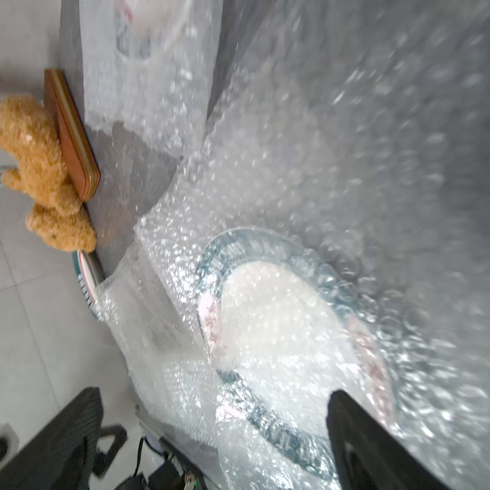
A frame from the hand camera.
What's the remaining forward stroke to the bubble wrap at (148,84)? Answer in a sentence. The bubble wrap at (148,84) is 18.5 cm ahead.
What's the horizontal offset of the bubble wrap at (148,84) from the tool tip in this view? Answer in a sentence. I'd say 5.9 cm to the left.
